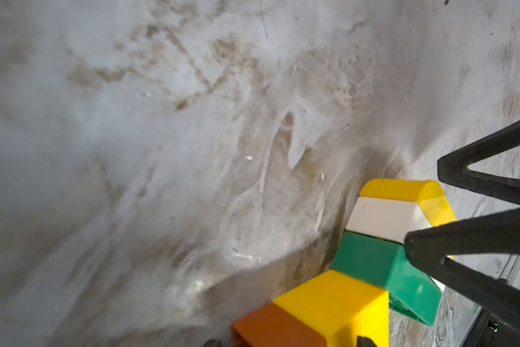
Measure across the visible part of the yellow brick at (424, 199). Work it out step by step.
Real size ≈ 4.4 cm
Edge pixels: (375, 179), (453, 211)
Size in the image = sqrt((453 - 375)^2 + (211 - 179)^2) = 84 px
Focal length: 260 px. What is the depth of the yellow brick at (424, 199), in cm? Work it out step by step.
Distance from the camera = focal length * real size / size in the image = 260 * 4.4 / 84 = 13.6 cm
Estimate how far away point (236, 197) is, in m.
0.097
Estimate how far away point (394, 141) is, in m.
0.163
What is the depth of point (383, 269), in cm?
11.7
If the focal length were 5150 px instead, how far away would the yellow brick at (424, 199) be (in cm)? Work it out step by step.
Distance from the camera = focal length * real size / size in the image = 5150 * 4.4 / 84 = 269.8 cm
